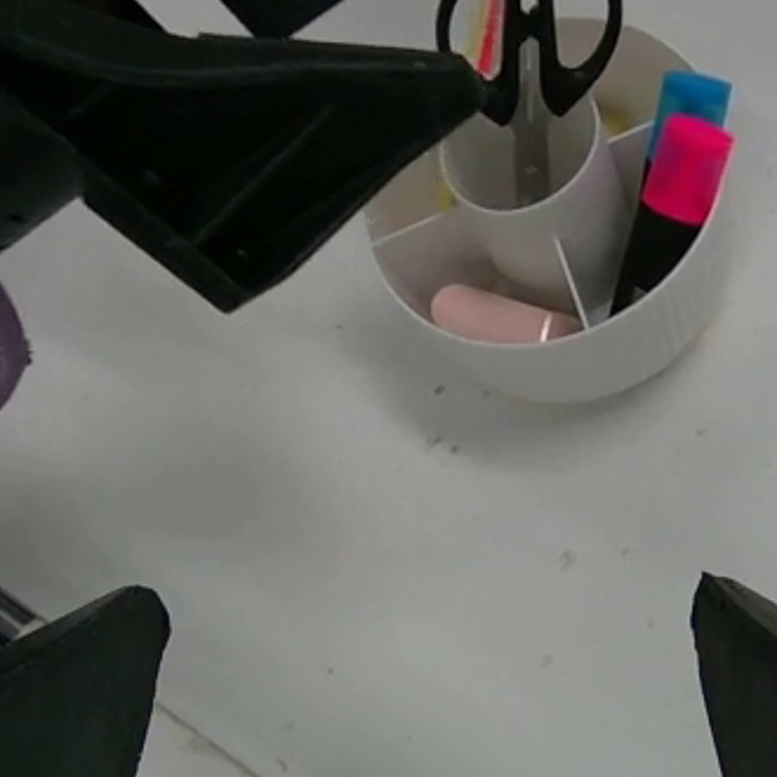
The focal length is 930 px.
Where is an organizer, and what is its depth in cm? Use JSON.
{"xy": [424, 246], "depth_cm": 38.3}
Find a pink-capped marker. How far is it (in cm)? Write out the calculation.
Position in the image: (686, 170)
Edge pixels: (638, 210), (699, 230)
Size in pixels = sqrt((699 - 638)^2 + (230 - 210)^2) = 64 px
Real size: about 2.4 cm
Depth = focal length * real size / size in pixels = 930 * 2.4 / 64 = 34.9 cm
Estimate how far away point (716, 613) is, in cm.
13.8
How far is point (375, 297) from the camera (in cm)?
49.0
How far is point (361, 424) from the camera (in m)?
0.473
